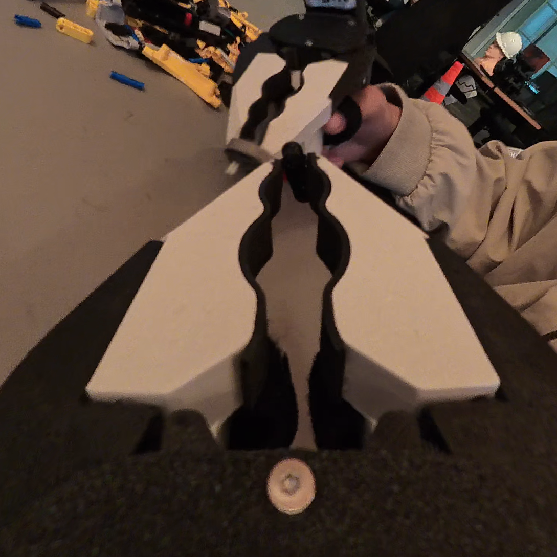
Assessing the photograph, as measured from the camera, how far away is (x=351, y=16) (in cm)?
27.4

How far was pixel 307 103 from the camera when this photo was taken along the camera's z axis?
229 millimetres

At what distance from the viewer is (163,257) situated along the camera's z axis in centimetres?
9.2

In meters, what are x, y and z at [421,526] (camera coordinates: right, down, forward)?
(0.016, 0.026, 0.052)

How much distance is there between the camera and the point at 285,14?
0.633 meters

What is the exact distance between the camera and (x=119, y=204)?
0.749ft

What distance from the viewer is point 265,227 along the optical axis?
0.333 feet

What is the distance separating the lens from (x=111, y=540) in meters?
0.053

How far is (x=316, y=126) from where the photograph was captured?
0.230 meters

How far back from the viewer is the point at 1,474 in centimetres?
6.3
